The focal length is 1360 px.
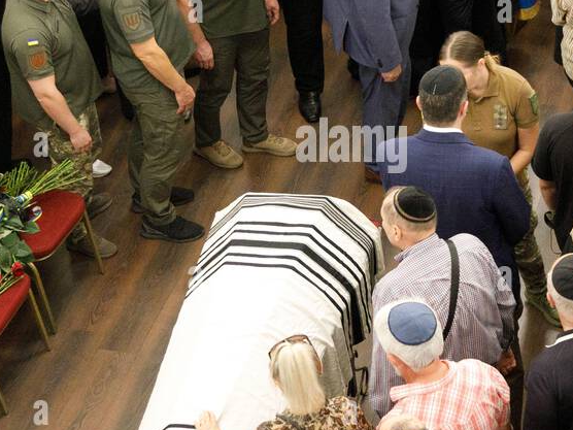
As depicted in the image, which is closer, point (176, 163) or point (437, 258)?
point (437, 258)

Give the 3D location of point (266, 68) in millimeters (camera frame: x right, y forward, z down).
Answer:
(-96, 6518, -702)

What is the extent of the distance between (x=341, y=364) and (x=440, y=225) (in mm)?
593

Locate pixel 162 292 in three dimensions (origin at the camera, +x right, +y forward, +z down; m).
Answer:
(-0.55, 6.05, 0.34)

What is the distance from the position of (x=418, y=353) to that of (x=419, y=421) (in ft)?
0.63

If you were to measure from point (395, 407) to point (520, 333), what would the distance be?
5.91ft

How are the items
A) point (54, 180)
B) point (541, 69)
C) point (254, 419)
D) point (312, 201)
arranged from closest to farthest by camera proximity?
point (254, 419) → point (312, 201) → point (54, 180) → point (541, 69)

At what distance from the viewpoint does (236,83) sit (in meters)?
6.58

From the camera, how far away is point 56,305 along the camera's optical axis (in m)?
6.05

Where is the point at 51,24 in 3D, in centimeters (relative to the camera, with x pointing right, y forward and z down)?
(-97, 566, -79)

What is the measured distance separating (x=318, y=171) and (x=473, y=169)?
6.80 ft

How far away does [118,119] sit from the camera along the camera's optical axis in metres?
7.02

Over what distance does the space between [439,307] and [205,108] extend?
8.64ft

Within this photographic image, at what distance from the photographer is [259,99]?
6.60 metres

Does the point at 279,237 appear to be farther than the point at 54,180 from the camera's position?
No

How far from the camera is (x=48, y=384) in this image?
5.67 m

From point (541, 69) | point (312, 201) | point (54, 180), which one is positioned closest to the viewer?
point (312, 201)

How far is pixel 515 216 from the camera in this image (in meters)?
4.67

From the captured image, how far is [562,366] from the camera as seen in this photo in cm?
386

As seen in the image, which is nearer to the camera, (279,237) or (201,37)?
(279,237)

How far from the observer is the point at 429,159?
4.60 m

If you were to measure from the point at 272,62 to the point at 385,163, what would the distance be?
2.65 meters

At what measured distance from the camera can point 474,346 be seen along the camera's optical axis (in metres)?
4.28
